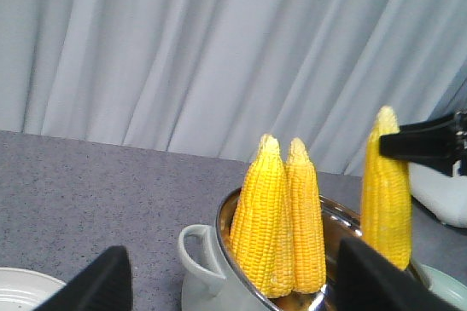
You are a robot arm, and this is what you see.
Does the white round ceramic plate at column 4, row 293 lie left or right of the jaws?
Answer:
left
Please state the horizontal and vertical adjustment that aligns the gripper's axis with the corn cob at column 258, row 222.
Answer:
3cm right, 14cm down
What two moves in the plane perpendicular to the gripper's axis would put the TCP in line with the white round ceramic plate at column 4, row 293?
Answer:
21cm left, 19cm down
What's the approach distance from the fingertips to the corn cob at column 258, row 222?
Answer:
27cm
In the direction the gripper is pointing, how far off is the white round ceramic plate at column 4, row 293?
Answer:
23cm
